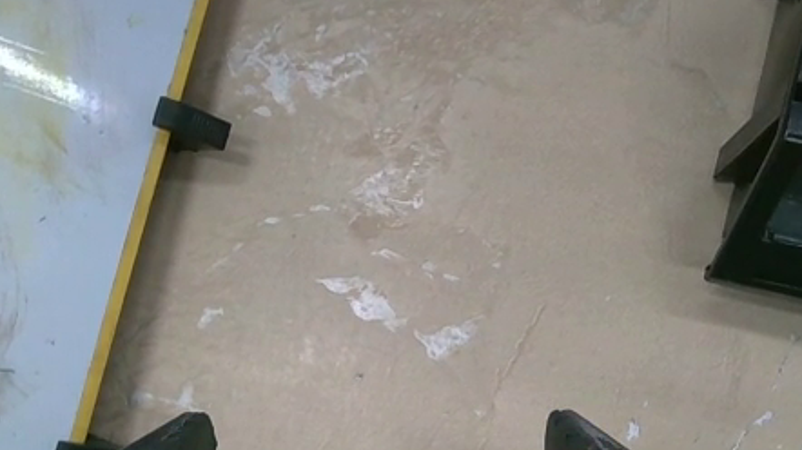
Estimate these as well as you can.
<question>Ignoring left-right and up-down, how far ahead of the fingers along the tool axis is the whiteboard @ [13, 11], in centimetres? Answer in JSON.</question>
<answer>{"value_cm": 19.3}</answer>
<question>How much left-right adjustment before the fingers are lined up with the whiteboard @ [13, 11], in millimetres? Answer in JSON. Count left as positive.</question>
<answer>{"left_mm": 150}</answer>
